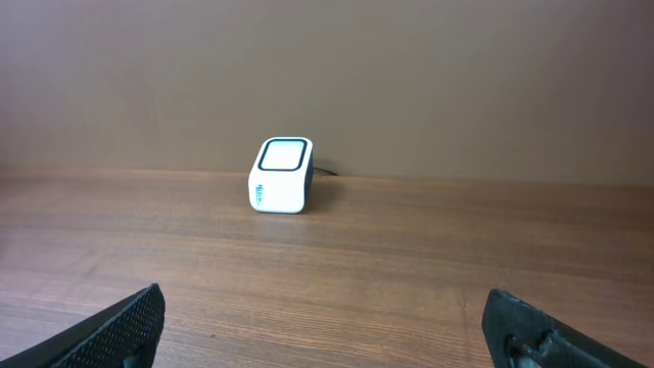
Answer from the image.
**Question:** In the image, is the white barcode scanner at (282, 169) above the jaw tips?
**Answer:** yes

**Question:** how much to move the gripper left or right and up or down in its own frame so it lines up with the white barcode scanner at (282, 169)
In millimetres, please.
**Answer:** left by 68, down by 126

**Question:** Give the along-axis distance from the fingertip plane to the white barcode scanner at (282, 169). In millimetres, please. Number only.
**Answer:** 412

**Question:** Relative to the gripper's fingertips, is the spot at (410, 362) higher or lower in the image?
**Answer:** lower

